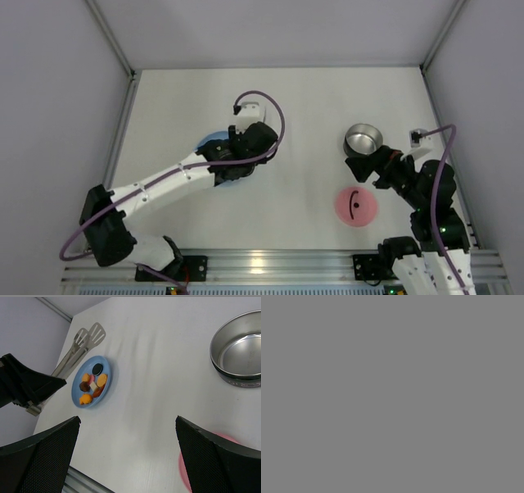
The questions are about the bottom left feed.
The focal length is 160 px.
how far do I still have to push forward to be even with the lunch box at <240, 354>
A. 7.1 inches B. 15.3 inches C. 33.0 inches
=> A
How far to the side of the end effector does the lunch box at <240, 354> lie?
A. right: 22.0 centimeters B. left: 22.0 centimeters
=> A
